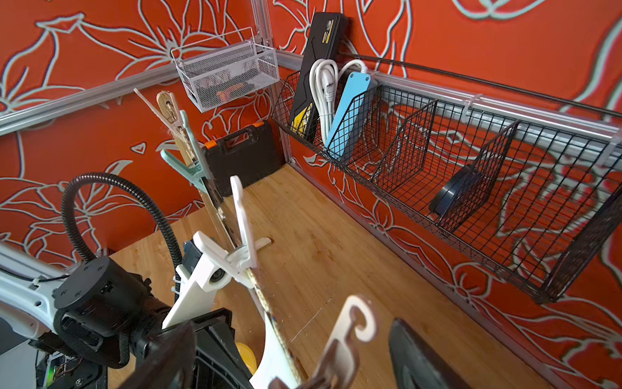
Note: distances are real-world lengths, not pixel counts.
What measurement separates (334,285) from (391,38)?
20.07 inches

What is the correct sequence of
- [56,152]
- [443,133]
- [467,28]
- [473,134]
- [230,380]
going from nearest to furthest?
1. [230,380]
2. [467,28]
3. [473,134]
4. [443,133]
5. [56,152]

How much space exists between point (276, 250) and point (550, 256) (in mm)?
562

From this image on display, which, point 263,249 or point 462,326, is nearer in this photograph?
point 462,326

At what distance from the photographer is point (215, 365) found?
0.693 feet

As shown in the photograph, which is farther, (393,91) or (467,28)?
(393,91)

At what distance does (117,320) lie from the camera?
0.239 m

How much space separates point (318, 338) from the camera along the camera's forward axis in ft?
1.712

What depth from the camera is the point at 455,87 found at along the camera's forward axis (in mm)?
393

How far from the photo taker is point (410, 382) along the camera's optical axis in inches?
3.27

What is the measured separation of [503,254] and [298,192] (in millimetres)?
580

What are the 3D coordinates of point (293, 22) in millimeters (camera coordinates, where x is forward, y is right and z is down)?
(647, -51, -434)

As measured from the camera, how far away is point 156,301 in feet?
0.927

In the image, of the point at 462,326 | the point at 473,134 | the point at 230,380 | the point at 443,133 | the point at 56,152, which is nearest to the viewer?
the point at 230,380

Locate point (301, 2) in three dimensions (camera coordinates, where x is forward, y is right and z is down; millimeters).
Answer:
(588, -26, -439)

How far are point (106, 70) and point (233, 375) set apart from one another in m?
0.739

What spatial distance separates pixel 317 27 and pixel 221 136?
49.5 cm

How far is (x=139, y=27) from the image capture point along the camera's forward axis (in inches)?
22.78

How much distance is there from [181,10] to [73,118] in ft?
1.282

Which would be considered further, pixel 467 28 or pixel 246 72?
pixel 246 72

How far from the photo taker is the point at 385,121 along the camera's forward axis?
0.535m

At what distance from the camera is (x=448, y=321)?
0.529 metres

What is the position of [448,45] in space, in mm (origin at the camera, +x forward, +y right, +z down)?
(377, 205, -209)
